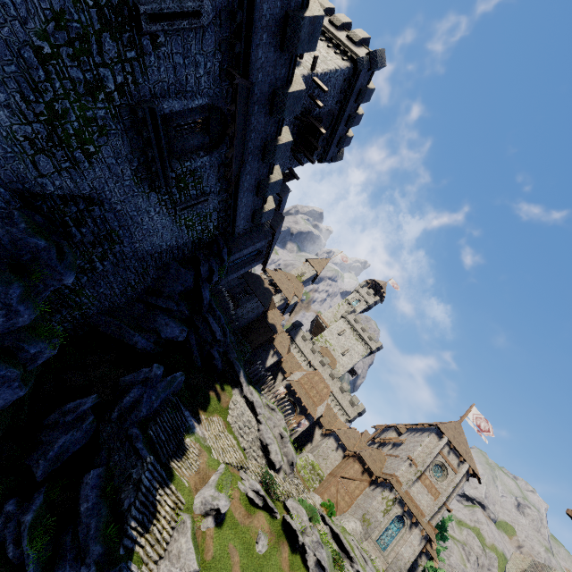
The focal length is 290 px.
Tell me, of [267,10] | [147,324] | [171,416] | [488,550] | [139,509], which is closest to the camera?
[267,10]

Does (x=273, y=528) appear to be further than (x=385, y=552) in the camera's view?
No

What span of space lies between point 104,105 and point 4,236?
5.89 metres

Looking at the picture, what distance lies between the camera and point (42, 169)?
11.1 meters

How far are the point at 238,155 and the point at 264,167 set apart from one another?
3.28 meters

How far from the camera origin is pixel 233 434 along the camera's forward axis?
2716 cm

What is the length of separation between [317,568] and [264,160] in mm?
28285

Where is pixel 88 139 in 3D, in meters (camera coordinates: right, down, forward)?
(-7.78, -5.77, 11.29)

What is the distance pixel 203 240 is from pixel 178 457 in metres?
14.9

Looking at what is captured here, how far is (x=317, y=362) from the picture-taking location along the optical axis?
56.4 metres

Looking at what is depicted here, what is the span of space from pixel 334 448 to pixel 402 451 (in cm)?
824

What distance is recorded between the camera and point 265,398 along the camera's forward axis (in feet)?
103

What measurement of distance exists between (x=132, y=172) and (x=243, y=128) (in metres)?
5.88

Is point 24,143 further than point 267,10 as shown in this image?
No

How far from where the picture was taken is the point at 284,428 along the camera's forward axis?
29.7 meters

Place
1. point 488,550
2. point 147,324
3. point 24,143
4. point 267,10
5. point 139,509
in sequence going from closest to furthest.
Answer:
point 24,143 < point 267,10 < point 139,509 < point 147,324 < point 488,550

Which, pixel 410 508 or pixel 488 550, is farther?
pixel 488 550

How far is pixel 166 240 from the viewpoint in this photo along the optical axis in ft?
63.1

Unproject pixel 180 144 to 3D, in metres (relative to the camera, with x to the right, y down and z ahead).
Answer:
(-5.34, -7.14, 14.41)

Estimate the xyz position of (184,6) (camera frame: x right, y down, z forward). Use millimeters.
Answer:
(-3425, -9430, 9656)

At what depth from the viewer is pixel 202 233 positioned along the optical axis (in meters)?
21.1

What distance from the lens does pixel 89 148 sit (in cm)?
1158

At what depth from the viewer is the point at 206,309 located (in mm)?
25672
